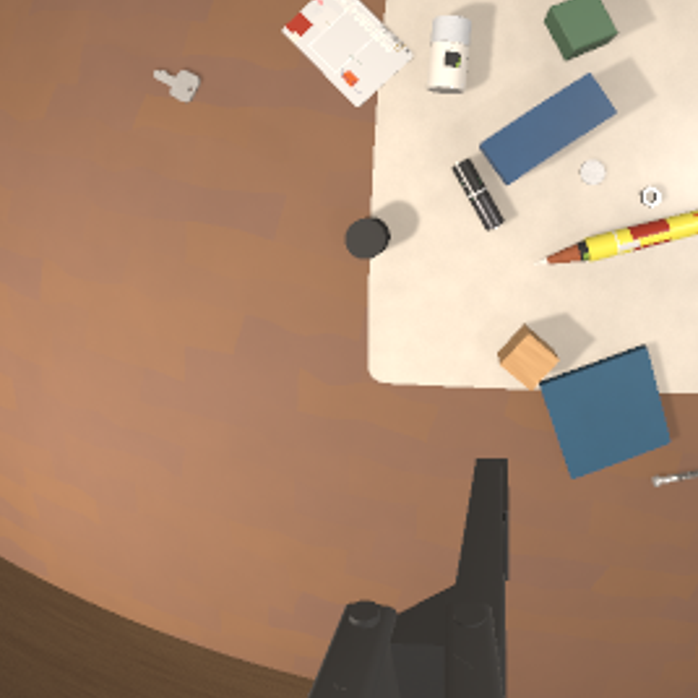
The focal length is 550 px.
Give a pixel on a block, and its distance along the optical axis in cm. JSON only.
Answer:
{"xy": [527, 358], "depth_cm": 35.2}

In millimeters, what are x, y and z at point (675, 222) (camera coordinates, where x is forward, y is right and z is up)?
(318, 218, 87)

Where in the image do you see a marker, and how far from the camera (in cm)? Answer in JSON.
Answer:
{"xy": [642, 235], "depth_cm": 32.4}

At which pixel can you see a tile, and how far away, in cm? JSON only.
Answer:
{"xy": [605, 412], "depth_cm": 37.1}

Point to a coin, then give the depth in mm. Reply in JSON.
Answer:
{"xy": [592, 173], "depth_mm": 334}

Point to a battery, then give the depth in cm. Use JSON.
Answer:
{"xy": [477, 194], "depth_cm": 34.4}

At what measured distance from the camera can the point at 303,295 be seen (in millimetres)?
403

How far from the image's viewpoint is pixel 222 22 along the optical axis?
361 millimetres

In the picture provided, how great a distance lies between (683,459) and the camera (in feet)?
1.240

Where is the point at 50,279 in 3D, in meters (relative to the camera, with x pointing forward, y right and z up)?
(0.448, -0.272, 0.056)

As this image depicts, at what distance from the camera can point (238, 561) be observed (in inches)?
19.19

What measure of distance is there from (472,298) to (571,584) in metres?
0.273

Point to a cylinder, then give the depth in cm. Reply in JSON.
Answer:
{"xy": [368, 238], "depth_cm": 35.7}

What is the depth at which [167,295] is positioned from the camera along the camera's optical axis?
0.426 metres

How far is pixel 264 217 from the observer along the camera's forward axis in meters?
0.393

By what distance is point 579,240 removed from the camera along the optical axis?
13.81 inches

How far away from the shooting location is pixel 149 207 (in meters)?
0.410
